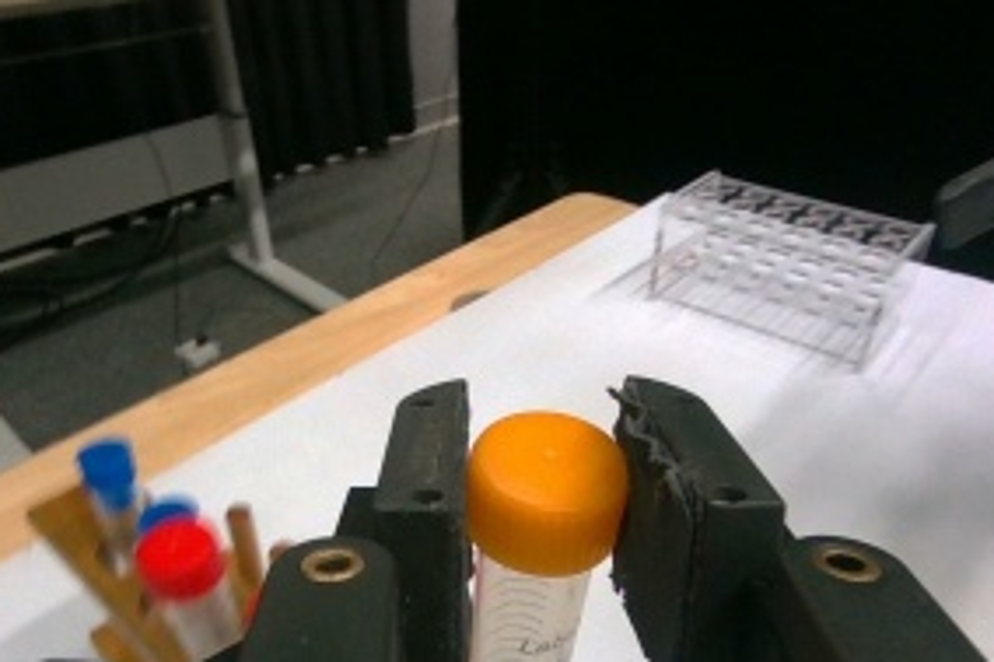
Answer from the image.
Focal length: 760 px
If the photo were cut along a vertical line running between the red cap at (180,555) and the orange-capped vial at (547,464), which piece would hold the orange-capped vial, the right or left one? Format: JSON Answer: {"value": "right"}
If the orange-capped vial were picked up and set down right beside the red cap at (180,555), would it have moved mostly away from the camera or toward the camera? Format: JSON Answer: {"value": "away from the camera"}
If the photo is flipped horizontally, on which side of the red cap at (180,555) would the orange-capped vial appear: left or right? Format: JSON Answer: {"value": "left"}
